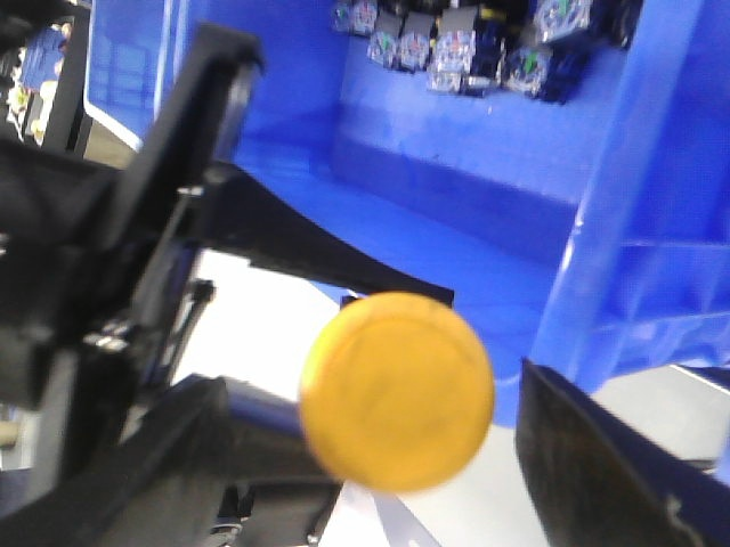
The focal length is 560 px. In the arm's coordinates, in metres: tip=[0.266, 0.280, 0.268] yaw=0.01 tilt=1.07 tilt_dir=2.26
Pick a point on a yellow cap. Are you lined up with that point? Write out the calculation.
Yellow cap: at (396, 409)
Going straight down, the gripper lands at: (375, 414)
Offset right in the image ≈ 0.011 m
Offset up in the image ≈ -0.001 m
Image right, in the arm's axes = (cos(yaw), sin(yaw)) = (cos(0.01), sin(0.01)) = (1.000, 0.010)
Image up, in the arm's axes = (-sin(yaw), cos(yaw)) = (-0.010, 1.000)
Move = offset right · image right + offset up · image up = 0.011 · (1.000, 0.010) + (-0.001) · (-0.010, 1.000) = (0.011, -0.001) m
New position = tip + move = (0.266, 0.280) + (0.011, -0.001) = (0.277, 0.279) m
Length of the move = √(0.011² + (-0.001)²) = 0.011 m
Lined up (within 0.02 m)? 0.011 < 0.02, so yes
